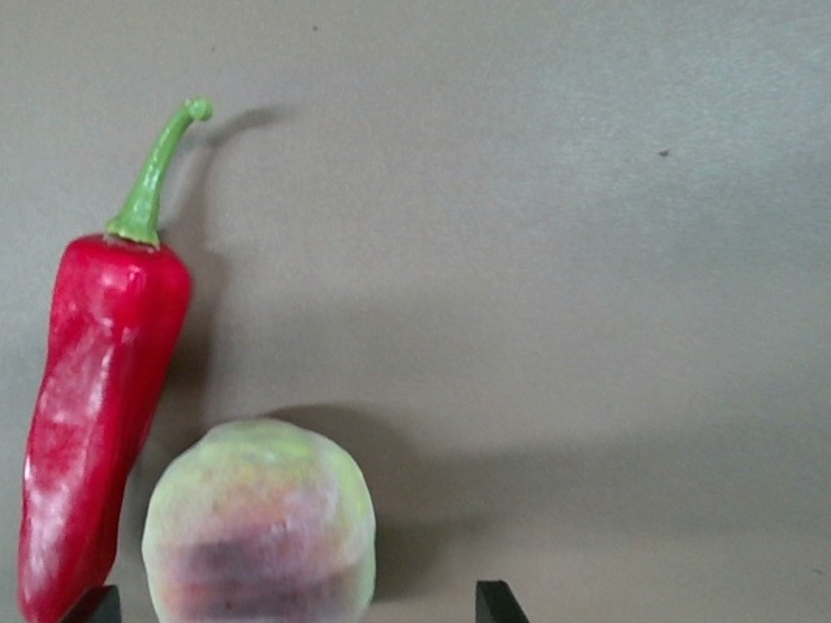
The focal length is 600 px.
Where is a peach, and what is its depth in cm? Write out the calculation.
Pixel: (258, 539)
Edge pixels: (143, 547), (373, 547)
Apparent span = 373 - 143 = 230 px
True span ≈ 6.6 cm
Distance = focal length · true span / apparent span = 600 · 6.6 / 230 = 17.2 cm
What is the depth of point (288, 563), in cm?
15.9
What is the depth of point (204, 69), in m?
0.19
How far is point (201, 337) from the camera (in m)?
0.21
